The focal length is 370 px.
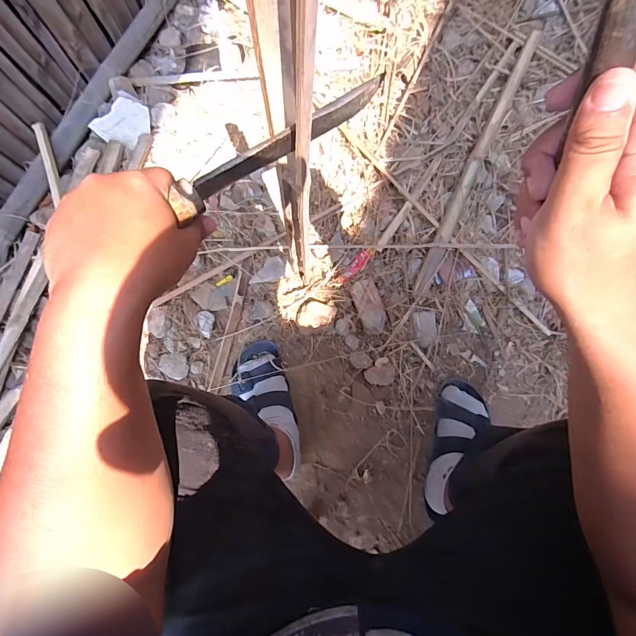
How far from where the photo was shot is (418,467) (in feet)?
2.45

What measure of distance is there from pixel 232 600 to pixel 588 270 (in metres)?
0.36

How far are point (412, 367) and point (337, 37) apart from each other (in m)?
0.81

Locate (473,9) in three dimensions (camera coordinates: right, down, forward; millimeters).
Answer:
(398, -790, 945)

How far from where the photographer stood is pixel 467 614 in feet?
1.20

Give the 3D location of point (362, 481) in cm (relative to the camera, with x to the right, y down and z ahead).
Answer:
(8.9, 32.8, 73.9)

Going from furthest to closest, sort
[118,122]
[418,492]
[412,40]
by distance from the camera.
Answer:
[412,40] > [118,122] > [418,492]

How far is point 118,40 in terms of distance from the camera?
884mm

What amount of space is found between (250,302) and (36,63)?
2.118 feet

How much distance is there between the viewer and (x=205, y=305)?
0.80m

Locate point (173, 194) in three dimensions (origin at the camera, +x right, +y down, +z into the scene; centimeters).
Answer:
(-11.2, -9.6, 28.7)

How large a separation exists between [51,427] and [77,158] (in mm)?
816

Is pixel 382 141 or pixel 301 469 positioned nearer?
pixel 301 469

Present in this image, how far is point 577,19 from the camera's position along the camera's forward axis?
944 mm

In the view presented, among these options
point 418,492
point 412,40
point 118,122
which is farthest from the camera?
point 412,40

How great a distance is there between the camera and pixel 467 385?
766mm

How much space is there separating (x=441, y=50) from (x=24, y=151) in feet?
3.22

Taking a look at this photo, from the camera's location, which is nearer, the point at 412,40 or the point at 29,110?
the point at 29,110

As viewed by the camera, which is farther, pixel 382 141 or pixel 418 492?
pixel 382 141

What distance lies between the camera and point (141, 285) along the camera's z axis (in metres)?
0.24

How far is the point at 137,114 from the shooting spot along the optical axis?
2.674 feet

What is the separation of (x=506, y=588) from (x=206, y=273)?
2.382 ft

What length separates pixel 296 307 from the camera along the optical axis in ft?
2.62
